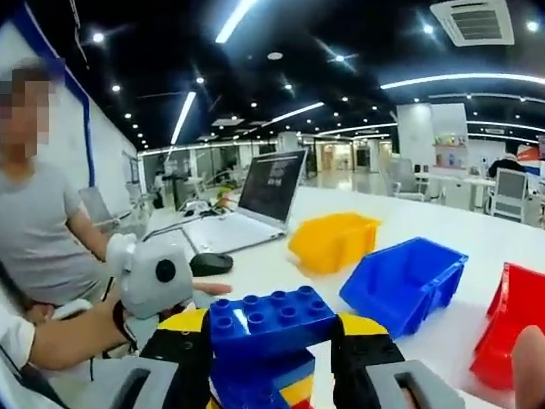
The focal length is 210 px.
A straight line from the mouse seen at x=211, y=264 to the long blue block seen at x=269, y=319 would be 0.34 metres long.
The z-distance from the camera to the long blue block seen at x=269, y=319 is 0.09 metres.
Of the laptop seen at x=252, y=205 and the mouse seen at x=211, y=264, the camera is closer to the mouse.
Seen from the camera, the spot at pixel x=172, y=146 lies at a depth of 5.22 metres.
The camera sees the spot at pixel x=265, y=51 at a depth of 2.50 metres.
